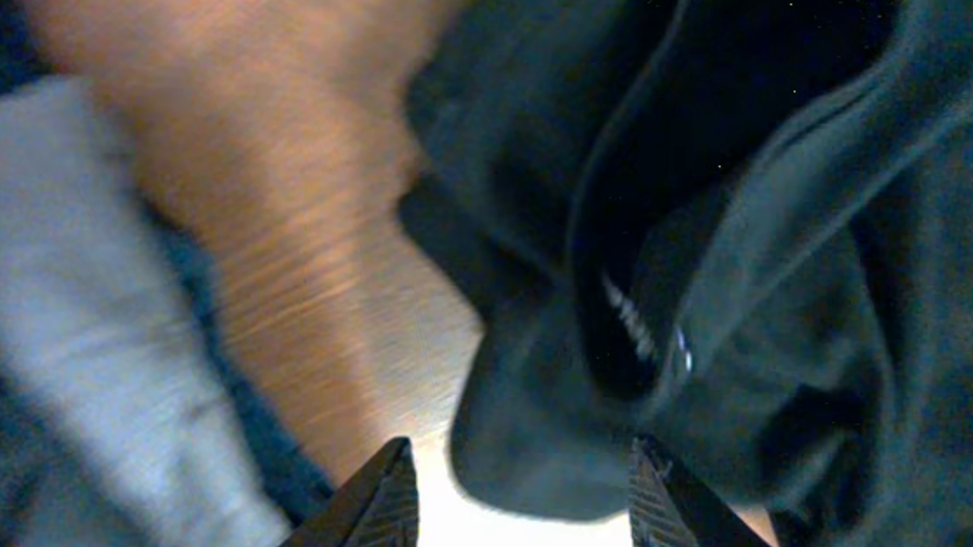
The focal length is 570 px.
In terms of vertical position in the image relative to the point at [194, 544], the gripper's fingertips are further up.
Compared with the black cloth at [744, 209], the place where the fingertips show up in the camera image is lower.
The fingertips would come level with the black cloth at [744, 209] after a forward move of 5.8 centimeters.
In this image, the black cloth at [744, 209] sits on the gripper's right.
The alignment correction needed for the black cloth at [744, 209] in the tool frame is 5.3 centimeters right and 2.4 centimeters up.
